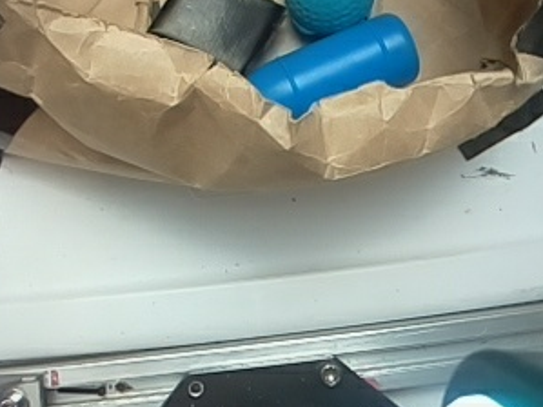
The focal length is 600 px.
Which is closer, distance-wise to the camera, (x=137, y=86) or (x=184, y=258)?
(x=137, y=86)

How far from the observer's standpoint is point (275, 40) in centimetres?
28.0

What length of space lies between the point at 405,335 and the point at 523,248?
0.233ft

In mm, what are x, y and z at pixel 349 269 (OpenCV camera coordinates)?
(37, 31, 290)

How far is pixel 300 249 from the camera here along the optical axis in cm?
28.8

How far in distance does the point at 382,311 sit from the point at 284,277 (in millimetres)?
49

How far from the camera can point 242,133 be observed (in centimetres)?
17.3

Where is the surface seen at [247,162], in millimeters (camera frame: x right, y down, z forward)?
(-7, -12, 182)

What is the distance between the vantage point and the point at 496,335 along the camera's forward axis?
0.295m

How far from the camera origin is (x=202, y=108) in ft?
0.560

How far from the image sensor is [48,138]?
0.776 feet

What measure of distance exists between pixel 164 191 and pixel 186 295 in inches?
1.97

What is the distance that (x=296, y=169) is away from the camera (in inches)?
7.16

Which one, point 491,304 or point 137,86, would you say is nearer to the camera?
point 137,86

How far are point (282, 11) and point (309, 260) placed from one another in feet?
0.380

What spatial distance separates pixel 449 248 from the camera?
0.969 ft

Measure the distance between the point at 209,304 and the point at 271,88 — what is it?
10.4 centimetres

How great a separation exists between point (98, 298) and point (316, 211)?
0.111 m

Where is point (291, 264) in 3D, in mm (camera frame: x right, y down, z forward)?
(10, 29, 287)

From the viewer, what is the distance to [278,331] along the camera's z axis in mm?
285

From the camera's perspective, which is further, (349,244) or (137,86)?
(349,244)
